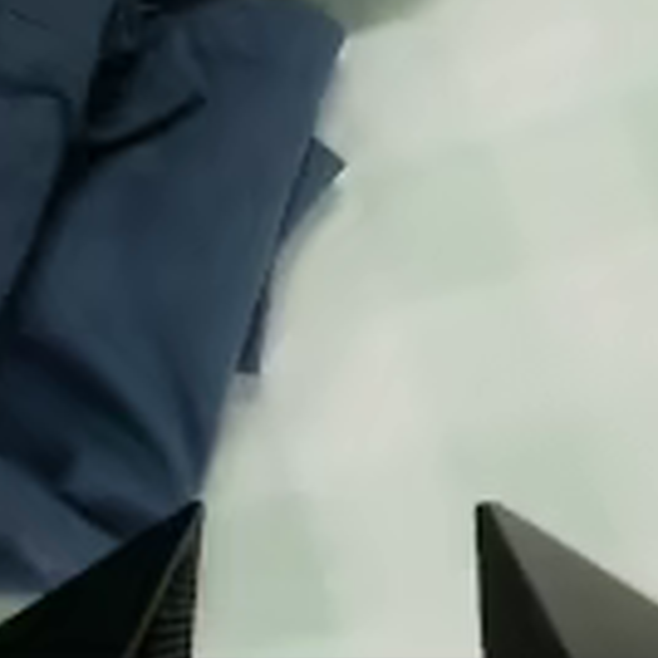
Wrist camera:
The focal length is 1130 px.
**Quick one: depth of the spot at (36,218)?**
29.7 centimetres.

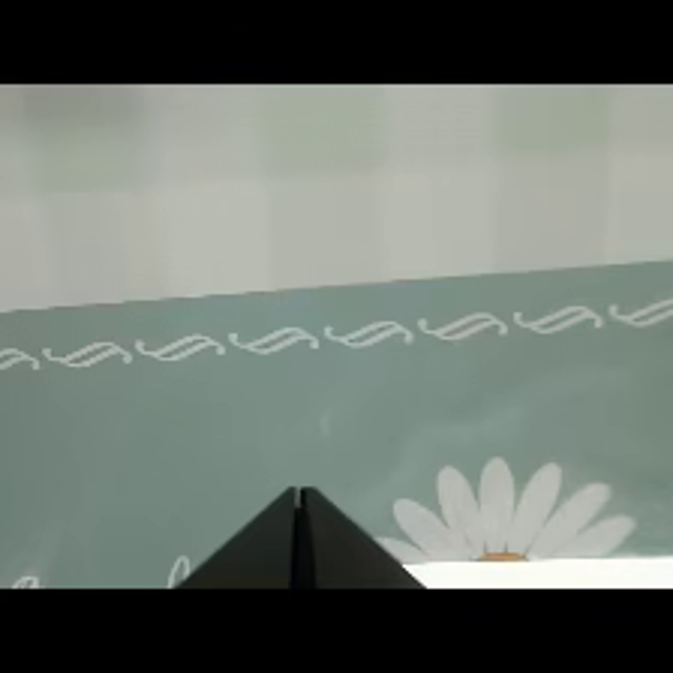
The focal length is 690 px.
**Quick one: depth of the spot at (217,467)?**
28.9 centimetres.

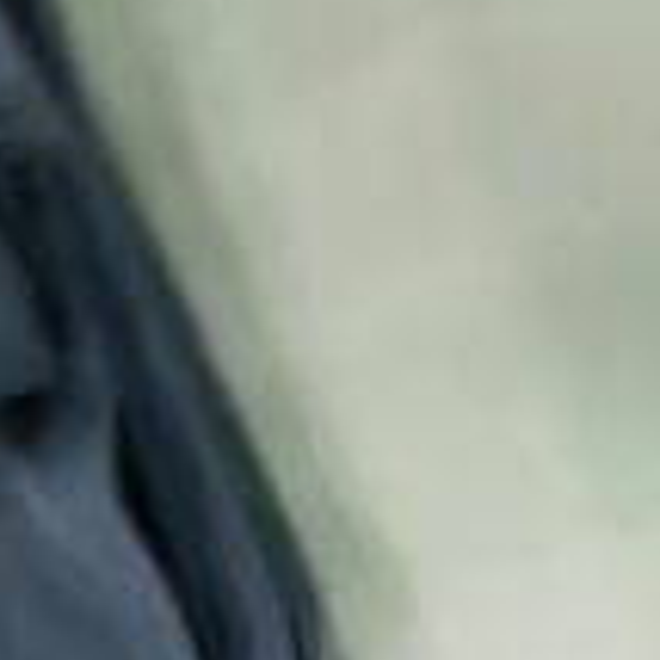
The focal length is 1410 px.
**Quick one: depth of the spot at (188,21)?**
25.4 centimetres.

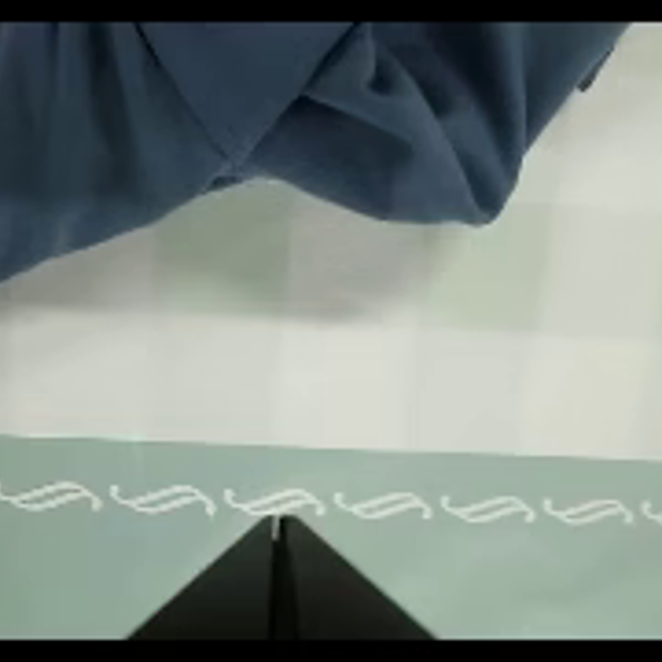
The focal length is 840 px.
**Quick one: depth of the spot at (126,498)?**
26.5 centimetres.

